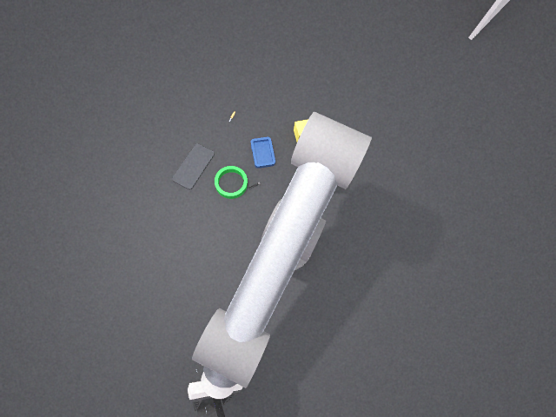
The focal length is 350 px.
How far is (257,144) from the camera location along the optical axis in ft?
3.535

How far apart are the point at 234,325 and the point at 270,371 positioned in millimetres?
317

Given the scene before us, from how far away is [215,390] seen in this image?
68.8cm

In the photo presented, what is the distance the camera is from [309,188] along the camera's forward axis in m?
0.622

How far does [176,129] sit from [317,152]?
2.050ft

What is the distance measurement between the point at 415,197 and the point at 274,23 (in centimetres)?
78.2

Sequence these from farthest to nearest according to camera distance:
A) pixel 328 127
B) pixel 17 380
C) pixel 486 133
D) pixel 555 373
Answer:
pixel 486 133 → pixel 555 373 → pixel 17 380 → pixel 328 127

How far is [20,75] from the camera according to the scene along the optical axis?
3.631 ft

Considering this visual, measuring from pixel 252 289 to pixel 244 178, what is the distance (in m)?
0.450

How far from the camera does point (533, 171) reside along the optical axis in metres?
1.111

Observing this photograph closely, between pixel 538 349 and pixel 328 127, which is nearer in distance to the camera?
pixel 328 127

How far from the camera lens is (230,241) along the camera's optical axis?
0.980 m

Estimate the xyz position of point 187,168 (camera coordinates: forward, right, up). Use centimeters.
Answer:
(103.3, -27.1, 12.0)

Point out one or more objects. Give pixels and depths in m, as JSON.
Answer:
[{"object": "phone", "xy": [193, 166], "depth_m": 1.036}, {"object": "tray", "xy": [262, 152], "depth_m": 1.070}]

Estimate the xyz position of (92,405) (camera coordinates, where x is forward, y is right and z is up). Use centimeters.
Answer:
(83.5, -44.7, -47.4)

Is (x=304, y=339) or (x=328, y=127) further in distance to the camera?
(x=304, y=339)

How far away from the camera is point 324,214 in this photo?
102.3 centimetres

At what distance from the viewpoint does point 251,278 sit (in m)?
0.642
